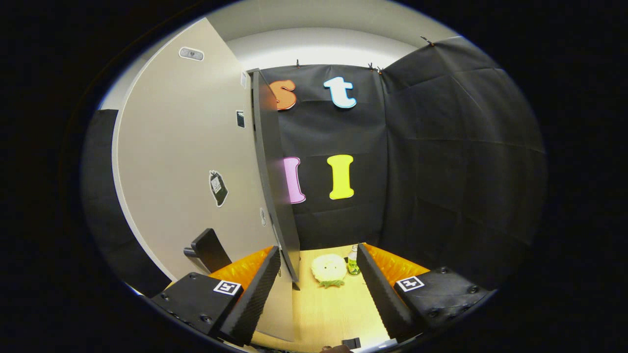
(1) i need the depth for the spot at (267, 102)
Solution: Roughly 428 millimetres
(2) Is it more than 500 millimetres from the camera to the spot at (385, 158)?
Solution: Yes
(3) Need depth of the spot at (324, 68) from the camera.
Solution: Roughly 753 millimetres
